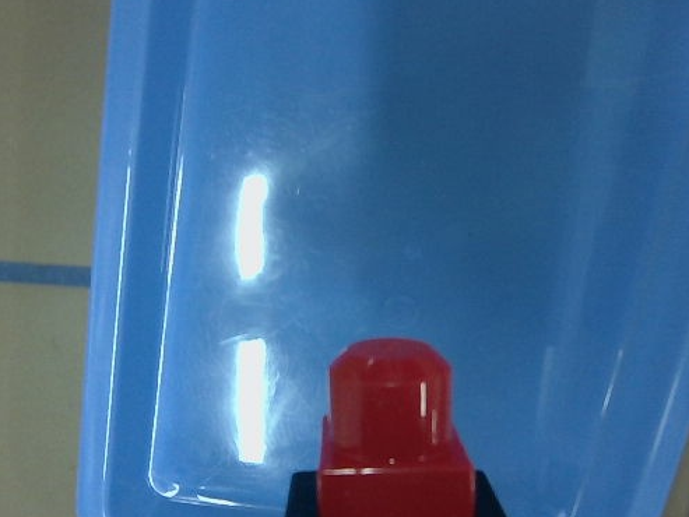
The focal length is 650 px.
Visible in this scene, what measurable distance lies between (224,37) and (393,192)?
0.095 m

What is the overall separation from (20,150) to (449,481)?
23.6cm

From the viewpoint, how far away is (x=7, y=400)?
0.987 ft

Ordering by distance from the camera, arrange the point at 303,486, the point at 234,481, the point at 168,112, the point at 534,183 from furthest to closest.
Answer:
the point at 234,481, the point at 534,183, the point at 168,112, the point at 303,486

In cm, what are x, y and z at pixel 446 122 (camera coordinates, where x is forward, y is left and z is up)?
(27.9, -4.3, 5.8)

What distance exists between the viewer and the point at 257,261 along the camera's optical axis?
0.951 feet

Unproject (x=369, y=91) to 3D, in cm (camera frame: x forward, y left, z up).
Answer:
(27.6, -1.1, 7.0)

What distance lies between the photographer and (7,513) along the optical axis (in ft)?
1.032

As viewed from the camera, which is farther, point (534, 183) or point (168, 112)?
point (534, 183)

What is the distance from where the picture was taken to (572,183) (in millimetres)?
285

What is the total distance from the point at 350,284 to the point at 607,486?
0.158 metres

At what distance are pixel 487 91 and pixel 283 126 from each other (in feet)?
0.287

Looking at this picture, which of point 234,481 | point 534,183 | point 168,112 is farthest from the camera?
point 234,481

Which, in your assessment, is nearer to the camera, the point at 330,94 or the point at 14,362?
the point at 330,94

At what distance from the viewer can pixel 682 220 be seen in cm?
28.6

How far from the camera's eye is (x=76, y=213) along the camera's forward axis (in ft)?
0.929

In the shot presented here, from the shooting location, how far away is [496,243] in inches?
11.43

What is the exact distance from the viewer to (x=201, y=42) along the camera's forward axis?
0.882ft

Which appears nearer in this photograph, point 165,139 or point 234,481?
point 165,139

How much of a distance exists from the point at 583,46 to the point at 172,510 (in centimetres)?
28.0

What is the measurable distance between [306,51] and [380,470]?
0.638 feet

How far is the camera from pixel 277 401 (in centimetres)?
30.5

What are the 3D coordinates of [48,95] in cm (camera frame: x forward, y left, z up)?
(27.2, 12.4, 6.8)
